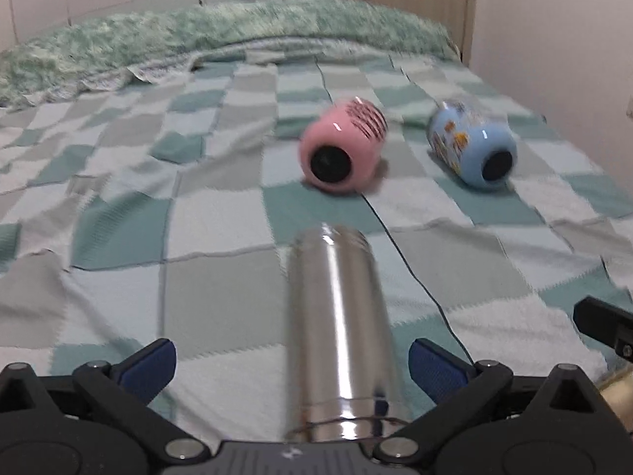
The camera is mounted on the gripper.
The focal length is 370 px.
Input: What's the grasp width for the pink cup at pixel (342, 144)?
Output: The pink cup at pixel (342, 144): about 82 mm.
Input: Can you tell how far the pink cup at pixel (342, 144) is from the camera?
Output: About 347 mm.
